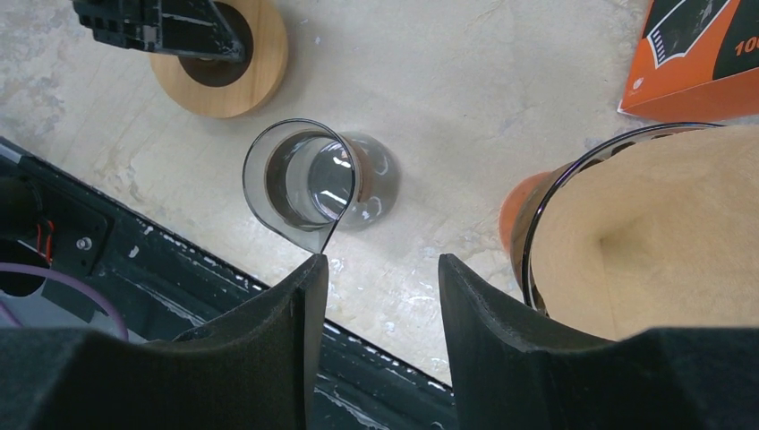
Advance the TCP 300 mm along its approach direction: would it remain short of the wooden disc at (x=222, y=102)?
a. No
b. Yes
a
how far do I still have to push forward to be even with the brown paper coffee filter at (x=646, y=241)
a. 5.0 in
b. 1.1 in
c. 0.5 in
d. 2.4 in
b
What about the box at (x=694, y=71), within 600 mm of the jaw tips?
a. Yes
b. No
a
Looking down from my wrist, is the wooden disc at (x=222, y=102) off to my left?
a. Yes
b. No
a
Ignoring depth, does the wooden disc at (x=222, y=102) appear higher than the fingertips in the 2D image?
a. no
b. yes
b
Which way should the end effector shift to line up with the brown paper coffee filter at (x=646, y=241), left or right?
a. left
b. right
b
